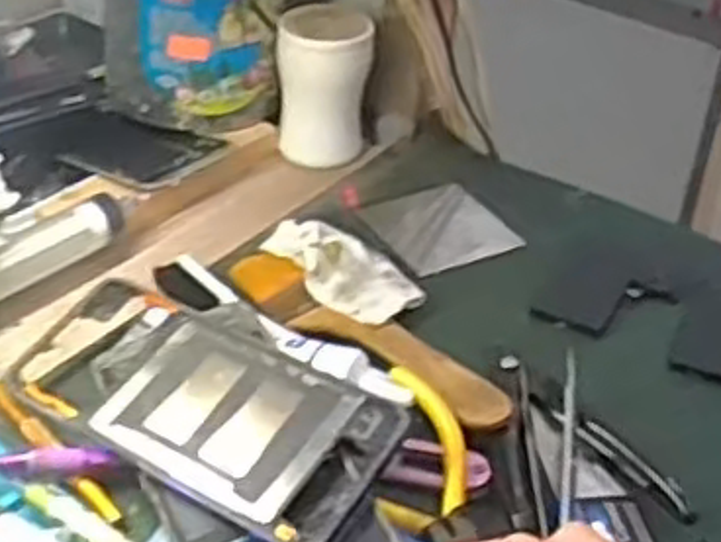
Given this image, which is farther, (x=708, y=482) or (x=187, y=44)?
(x=187, y=44)

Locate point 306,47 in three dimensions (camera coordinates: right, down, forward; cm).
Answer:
(-3.0, -12.4, 62.4)

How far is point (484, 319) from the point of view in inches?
22.03

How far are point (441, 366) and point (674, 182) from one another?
2.821ft

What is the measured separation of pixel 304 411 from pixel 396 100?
278mm

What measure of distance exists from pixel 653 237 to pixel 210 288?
237 millimetres

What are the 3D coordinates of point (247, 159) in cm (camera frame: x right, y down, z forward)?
(-6.5, -6.4, 64.7)

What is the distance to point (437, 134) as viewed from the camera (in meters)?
0.697

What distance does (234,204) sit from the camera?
64.3 cm

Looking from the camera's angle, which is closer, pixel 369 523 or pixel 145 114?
pixel 369 523

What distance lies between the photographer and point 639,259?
596 millimetres

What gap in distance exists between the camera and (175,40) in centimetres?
62.0

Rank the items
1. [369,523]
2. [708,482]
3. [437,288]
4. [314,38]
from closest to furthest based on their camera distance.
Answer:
1. [369,523]
2. [708,482]
3. [437,288]
4. [314,38]

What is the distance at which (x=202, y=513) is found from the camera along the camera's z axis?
431mm

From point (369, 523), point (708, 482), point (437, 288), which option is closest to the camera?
point (369, 523)

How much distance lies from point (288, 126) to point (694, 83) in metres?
0.694

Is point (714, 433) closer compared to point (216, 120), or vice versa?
point (714, 433)

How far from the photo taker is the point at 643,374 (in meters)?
0.534

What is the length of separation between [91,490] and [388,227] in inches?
9.28

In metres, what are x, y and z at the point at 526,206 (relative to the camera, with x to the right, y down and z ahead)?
(0.092, -0.036, 0.639)

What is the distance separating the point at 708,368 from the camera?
0.534 m

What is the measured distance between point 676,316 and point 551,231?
0.285 ft

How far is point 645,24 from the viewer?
1234 millimetres
